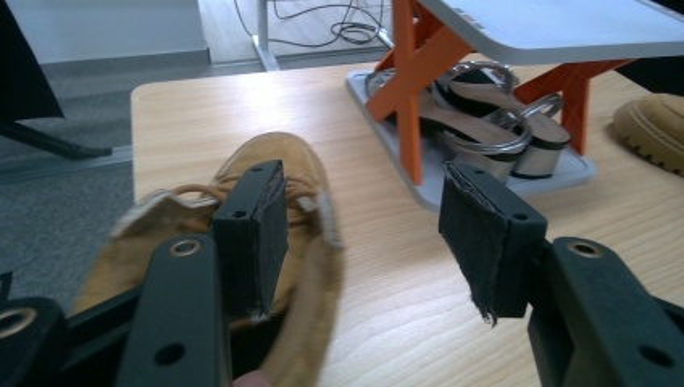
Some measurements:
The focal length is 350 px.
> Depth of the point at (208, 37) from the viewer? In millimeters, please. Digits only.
1790
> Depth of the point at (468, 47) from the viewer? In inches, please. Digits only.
10.5
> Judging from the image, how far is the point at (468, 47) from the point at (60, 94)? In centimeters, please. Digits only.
159.5
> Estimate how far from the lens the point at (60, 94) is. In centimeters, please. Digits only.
132.2
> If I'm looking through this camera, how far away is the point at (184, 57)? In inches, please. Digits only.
61.7
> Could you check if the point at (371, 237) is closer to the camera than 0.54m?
yes
